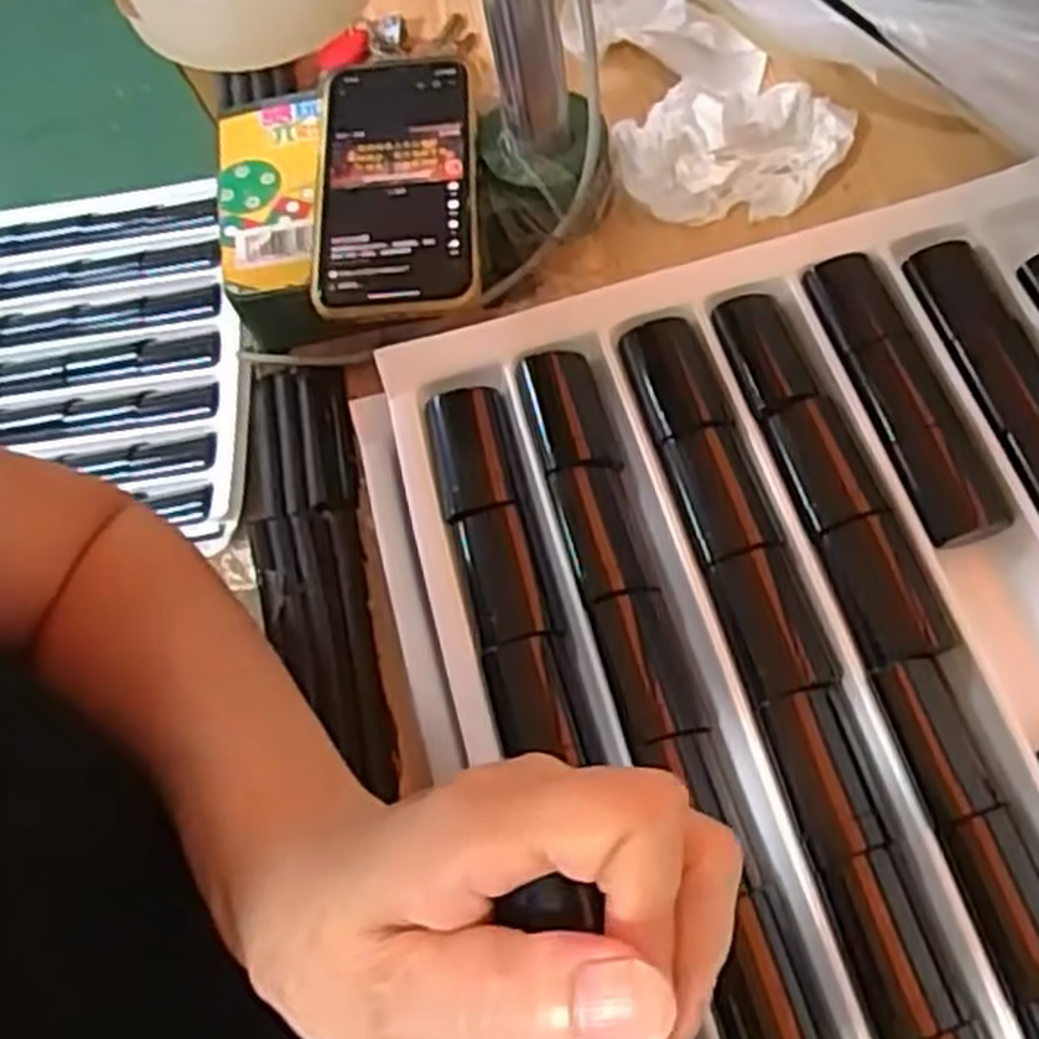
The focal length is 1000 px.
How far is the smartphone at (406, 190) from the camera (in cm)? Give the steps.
Edges: (389, 60), (398, 319)
Actual span across the line of sight ≈ 12.5 cm
Span in pixels = √((398 - 389)² + (319 - 60)²) = 259 px
Depth = focal length × actual span / span in pixels = 1000 × 12.5 / 259 = 48.3 cm
